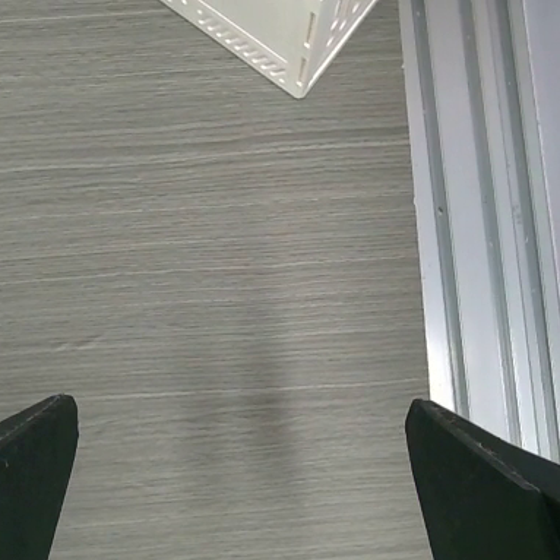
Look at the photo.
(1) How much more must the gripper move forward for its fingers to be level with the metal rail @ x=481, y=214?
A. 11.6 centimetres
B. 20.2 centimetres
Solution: B
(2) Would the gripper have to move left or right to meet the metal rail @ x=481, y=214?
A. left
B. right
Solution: B
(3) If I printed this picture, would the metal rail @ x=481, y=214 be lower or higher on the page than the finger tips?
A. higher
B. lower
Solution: A
